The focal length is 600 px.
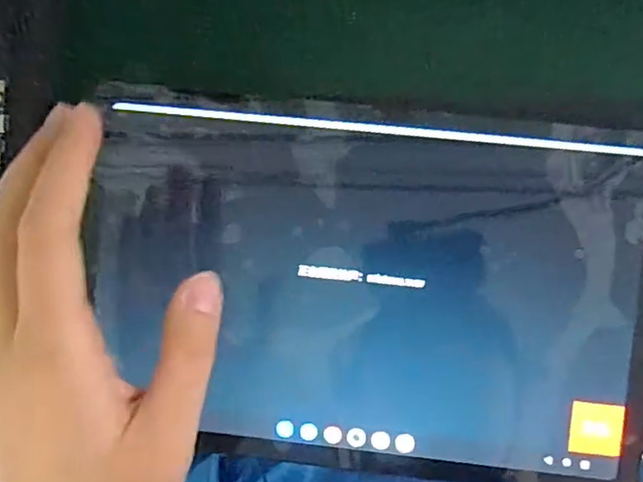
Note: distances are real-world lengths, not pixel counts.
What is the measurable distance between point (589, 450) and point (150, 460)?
0.563 feet

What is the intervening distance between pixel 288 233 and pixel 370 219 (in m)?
0.035

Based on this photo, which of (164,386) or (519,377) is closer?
(164,386)

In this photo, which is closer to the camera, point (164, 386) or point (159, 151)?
point (164, 386)

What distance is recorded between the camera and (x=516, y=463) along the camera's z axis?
0.239m

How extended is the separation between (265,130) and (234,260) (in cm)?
5.6

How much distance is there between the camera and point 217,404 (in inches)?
9.81

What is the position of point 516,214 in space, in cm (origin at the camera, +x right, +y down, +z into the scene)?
(8.2, -1.1, 24.7)

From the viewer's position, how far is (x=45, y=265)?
0.173 meters

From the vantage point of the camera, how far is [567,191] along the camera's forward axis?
0.797ft

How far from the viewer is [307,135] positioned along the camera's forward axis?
0.256 metres

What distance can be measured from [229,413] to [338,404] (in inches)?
1.81

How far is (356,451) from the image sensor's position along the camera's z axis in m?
0.248

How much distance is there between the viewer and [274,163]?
0.837 feet

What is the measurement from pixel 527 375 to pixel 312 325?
93 mm

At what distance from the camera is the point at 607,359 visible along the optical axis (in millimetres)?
237

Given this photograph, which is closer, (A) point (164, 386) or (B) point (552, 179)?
(A) point (164, 386)

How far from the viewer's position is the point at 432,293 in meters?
0.249

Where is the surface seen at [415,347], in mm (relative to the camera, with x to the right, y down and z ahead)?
(40, 45, 249)

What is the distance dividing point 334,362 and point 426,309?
0.045m

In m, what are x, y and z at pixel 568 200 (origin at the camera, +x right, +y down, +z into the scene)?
(0.102, -0.016, 0.243)
